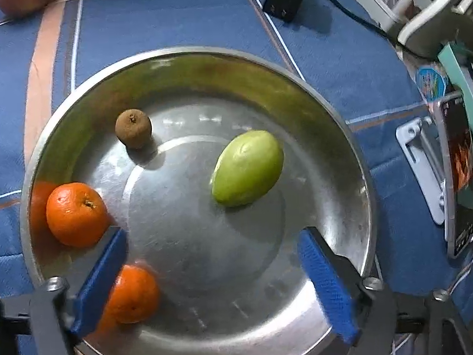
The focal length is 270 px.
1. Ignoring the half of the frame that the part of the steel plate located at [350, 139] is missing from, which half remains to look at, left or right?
right
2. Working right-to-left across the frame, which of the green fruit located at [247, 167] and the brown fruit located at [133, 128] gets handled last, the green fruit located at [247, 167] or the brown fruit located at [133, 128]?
the brown fruit
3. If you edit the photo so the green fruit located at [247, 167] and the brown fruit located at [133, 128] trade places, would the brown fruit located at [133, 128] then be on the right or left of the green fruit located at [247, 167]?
right
